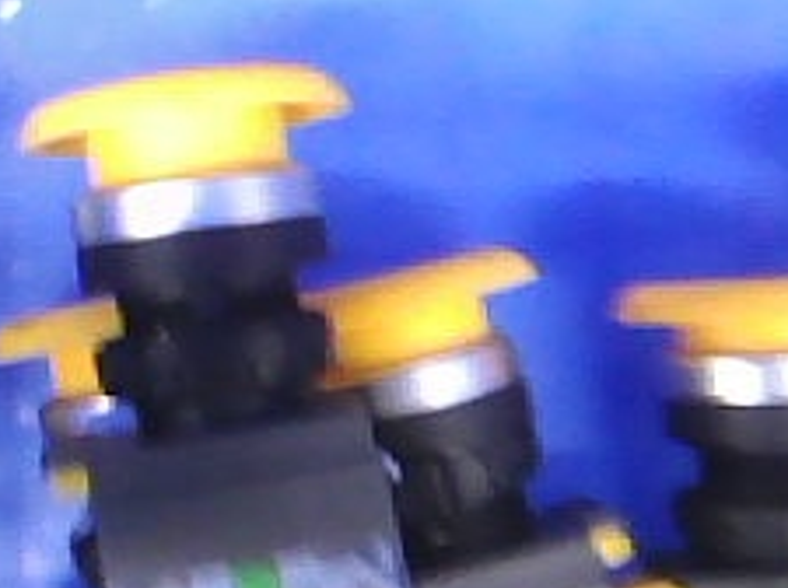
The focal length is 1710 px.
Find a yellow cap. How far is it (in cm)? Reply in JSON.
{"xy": [211, 120], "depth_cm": 19.2}
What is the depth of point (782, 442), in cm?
21.8
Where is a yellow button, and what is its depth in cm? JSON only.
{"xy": [397, 320], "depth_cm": 21.9}
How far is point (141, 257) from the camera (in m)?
0.192
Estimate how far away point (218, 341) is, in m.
0.191
